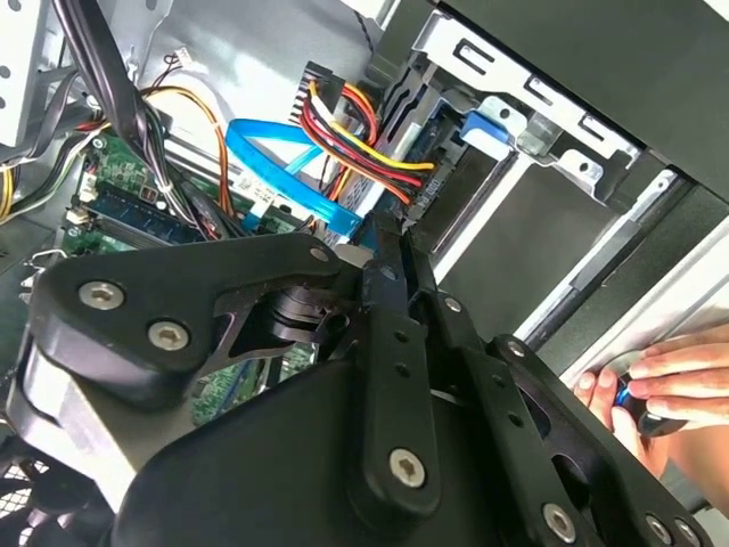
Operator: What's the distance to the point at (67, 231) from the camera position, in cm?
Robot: ~32.0 cm.
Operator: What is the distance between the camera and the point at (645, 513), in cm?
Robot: ~8.0 cm.
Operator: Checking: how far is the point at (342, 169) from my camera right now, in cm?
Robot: ~24.3 cm.
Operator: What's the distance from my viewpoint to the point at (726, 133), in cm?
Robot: ~13.8 cm.
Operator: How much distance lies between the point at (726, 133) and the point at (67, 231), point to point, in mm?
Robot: ~371 mm.
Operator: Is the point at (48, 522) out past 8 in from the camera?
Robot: Yep.
